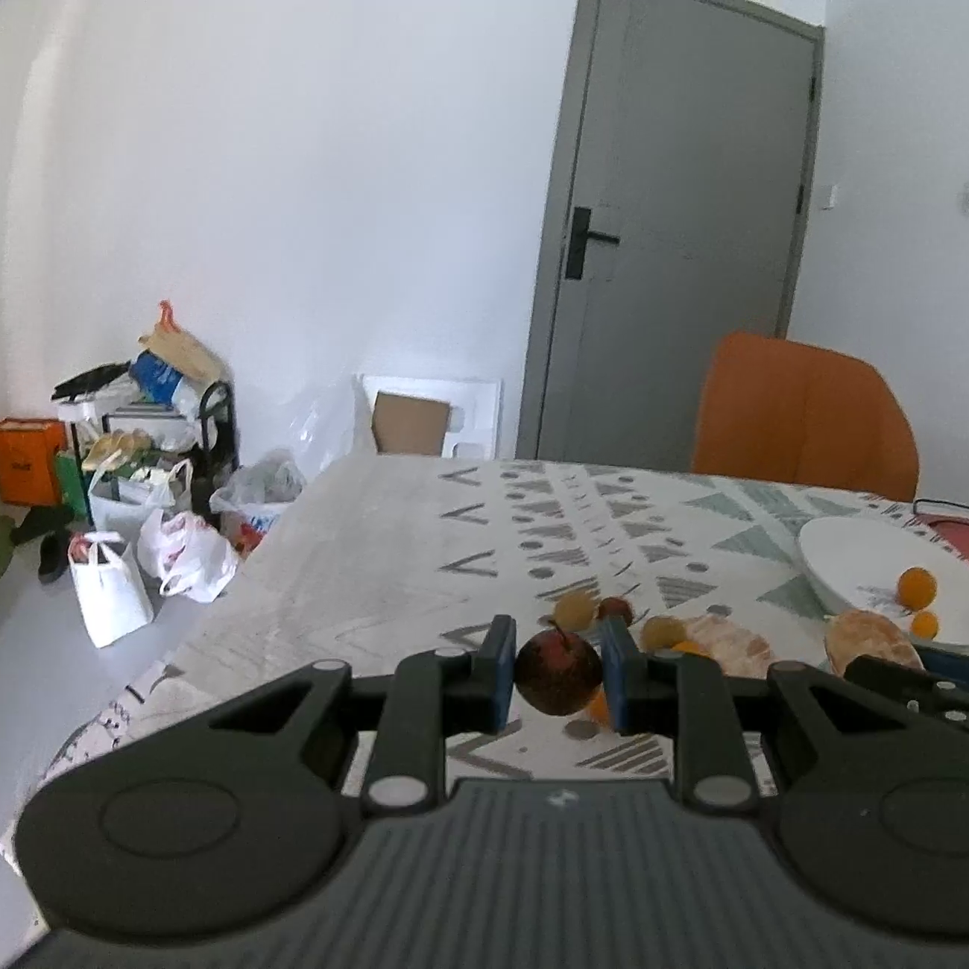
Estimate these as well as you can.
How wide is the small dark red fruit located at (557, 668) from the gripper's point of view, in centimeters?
roughly 2.0 centimeters
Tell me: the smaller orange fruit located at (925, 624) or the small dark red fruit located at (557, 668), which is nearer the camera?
I'd say the small dark red fruit.
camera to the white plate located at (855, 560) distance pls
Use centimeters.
I'd estimate 47.4 centimeters.
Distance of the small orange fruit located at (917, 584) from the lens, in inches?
That's 16.4 inches.
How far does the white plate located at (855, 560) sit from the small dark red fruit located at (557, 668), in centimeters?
About 44.7 centimeters, straight-line.
